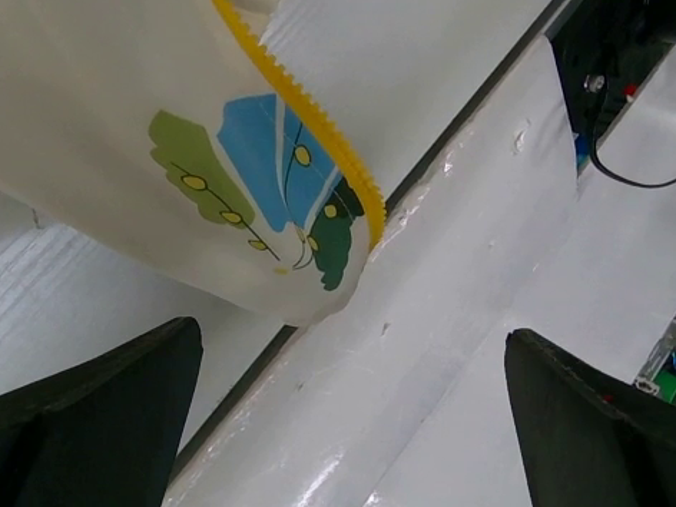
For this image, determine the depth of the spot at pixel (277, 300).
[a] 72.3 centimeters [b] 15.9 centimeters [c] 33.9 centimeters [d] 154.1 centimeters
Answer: b
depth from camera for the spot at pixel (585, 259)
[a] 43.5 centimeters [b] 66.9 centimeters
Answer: a
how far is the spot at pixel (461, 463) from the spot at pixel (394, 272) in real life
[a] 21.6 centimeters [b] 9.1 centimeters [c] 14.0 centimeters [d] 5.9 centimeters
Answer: a
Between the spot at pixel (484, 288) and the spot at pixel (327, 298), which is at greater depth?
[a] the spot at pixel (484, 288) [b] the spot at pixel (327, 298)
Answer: a
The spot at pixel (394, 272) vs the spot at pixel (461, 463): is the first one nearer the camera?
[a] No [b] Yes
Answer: b
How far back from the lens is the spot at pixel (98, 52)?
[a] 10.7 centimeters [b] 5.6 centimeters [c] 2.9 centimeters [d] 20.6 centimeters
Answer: a
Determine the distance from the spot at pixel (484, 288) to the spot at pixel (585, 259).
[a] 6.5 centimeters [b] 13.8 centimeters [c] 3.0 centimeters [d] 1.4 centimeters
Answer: b
